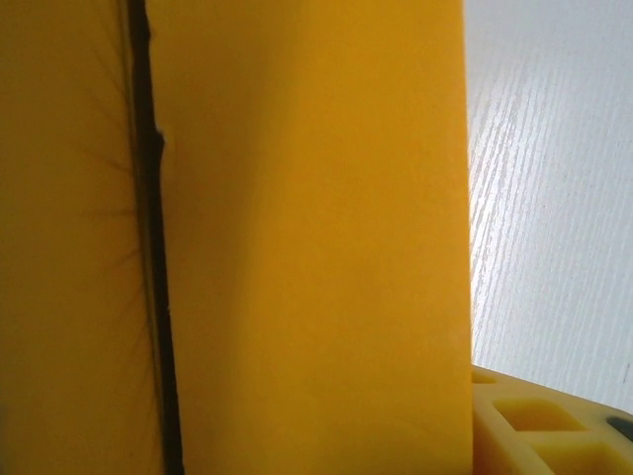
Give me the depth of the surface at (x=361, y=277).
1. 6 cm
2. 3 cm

1. 6 cm

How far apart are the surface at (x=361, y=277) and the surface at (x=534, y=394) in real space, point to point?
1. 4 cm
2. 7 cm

1. 4 cm

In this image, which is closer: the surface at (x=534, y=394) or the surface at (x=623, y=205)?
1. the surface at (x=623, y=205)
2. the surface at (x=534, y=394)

2. the surface at (x=534, y=394)

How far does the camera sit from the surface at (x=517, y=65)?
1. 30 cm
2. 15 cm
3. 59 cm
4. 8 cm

2. 15 cm

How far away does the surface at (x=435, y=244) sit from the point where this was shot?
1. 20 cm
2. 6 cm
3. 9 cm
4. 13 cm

2. 6 cm

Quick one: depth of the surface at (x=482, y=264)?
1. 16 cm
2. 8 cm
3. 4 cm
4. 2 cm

1. 16 cm

